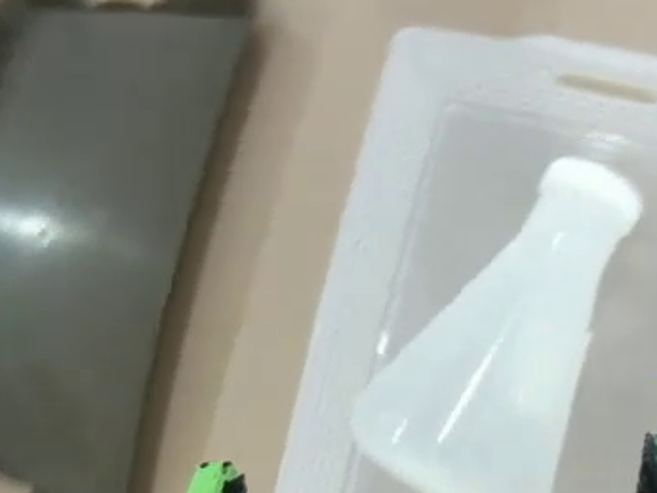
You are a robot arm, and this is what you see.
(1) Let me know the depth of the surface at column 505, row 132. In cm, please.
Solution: 38.0cm
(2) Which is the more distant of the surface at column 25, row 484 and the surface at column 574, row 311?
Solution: the surface at column 25, row 484
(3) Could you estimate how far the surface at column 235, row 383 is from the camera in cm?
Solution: 42.3cm
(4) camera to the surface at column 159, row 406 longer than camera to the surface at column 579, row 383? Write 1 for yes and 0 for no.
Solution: 1
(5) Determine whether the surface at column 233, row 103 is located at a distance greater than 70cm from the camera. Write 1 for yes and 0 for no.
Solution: 0
